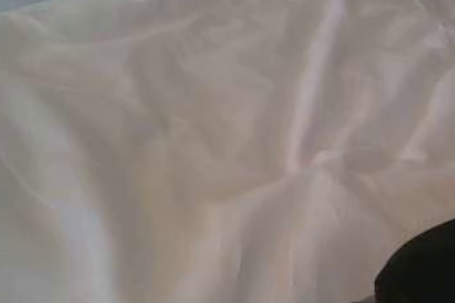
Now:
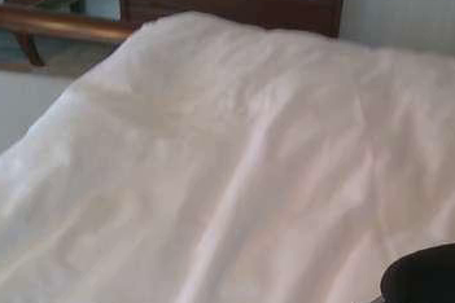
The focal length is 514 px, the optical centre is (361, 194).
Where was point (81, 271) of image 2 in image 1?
[215, 48]
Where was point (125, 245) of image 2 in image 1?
[246, 41]
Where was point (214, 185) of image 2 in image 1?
[308, 25]
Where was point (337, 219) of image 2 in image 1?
[424, 56]
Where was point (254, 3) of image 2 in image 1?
out of view
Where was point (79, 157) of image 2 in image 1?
out of view
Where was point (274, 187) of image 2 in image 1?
[361, 32]
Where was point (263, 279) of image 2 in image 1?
[374, 76]
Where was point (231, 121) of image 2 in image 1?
out of view
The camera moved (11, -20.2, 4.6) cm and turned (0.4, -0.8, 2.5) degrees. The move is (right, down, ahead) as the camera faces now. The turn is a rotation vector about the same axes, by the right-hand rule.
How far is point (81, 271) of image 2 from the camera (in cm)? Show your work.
Match in image 1: (215, 48)
Lens distortion: small
Without the rotation = (215, 48) rotated by (-0.4, 0.8, -2.5) degrees = (217, 59)
Shift in y = 59 - 271 = -212 px
Pixels from centre = 59 - 194 = -135 px
Depth = (focal length × move down - pixels from centre × move ahead) / shift = (514 × (-20.2) - (-135) × 4.6) / (-212) = (-10382.8 - (-621)) / (-212) = -9761.8 / (-212) = 46.0 cm
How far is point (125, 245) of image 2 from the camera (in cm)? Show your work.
Match in image 1: (246, 41)
Lens distortion: small
Without the rotation = (246, 41) rotated by (-0.4, 0.8, -2.5) degrees = (247, 50)
Shift in y = 50 - 245 = -195 px
Pixels from centre = 50 - 194 = -144 px
Depth = (focal length × move down - pixels from centre × move ahead) / shift = (514 × (-20.2) - (-144) × 4.6) / (-195) = (-10382.8 - (-662.4)) / (-195) = -9720.4 / (-195) = 49.8 cm
